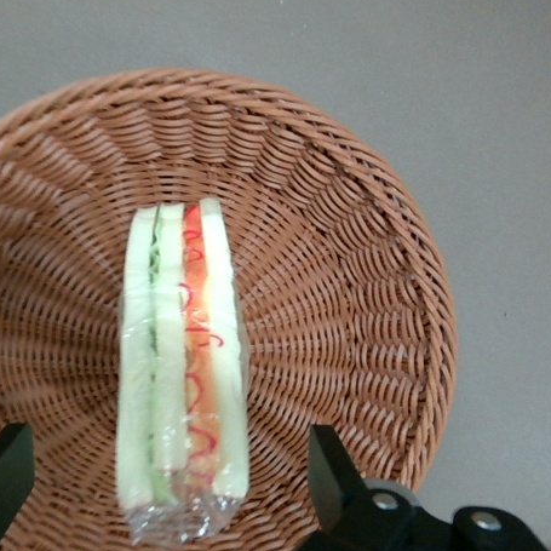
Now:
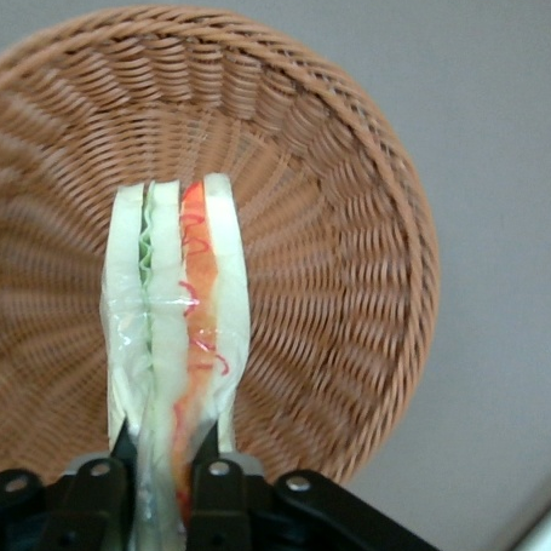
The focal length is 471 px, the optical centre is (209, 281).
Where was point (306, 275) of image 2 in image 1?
[317, 348]
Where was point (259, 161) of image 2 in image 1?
[282, 230]
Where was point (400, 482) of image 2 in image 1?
out of view
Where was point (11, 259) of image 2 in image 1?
[9, 304]
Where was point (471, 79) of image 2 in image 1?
[482, 175]
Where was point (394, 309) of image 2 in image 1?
[407, 393]
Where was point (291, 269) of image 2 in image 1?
[300, 342]
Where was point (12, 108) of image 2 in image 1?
[41, 150]
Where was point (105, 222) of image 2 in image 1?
[118, 275]
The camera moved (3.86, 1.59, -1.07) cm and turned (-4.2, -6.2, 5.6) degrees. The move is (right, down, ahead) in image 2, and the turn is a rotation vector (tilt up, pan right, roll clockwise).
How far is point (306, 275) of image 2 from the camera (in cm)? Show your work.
Match in image 1: (317, 348)
Lens distortion: small
Corrected for the turn = (317, 348) rotated by (4.2, 6.2, -5.6) degrees = (376, 301)
Parallax in x = 376 − 306 = 70 px
Pixels from centre = 376 − 209 = 167 px
Depth = (focal length × move right − pixels from centre × move ahead) ÷ parallax = (471 × 3.86 − 167 × (-1.07)) ÷ 70 = (1818.06 − (-178.69)) ÷ 70 = 1996.75 ÷ 70 = 28.5 cm
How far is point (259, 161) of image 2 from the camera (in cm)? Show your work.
Match in image 1: (282, 230)
Lens distortion: small
Corrected for the turn = (282, 230) rotated by (4.2, 6.2, -5.6) degrees = (329, 183)
Parallax in x = 329 − 259 = 70 px
Pixels from centre = 329 − 209 = 120 px
Depth = (focal length × move right − pixels from centre × move ahead) ÷ parallax = (471 × 3.86 − 120 × (-1.07)) ÷ 70 = (1818.06 − (-128.4)) ÷ 70 = 1946.46 ÷ 70 = 27.8 cm
